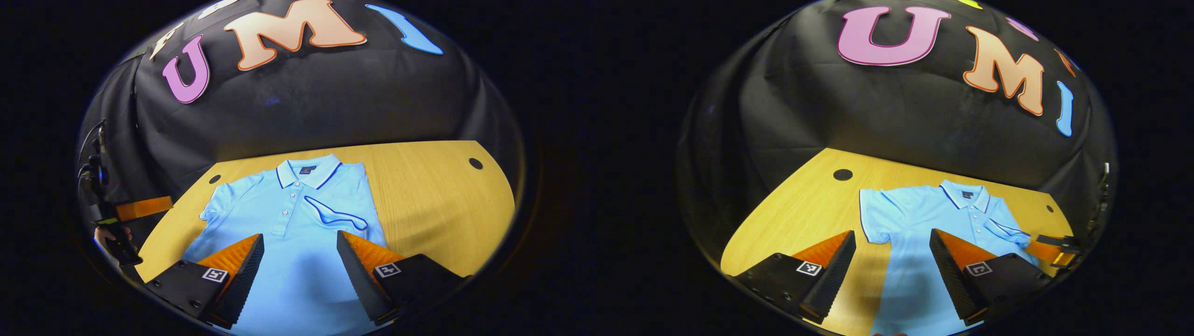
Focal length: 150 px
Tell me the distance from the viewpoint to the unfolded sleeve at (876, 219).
around 10.2 inches

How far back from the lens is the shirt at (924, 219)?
around 10.9 inches

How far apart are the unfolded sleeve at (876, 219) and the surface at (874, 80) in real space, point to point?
around 15.2 inches

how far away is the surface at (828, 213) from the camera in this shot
around 9.7 inches

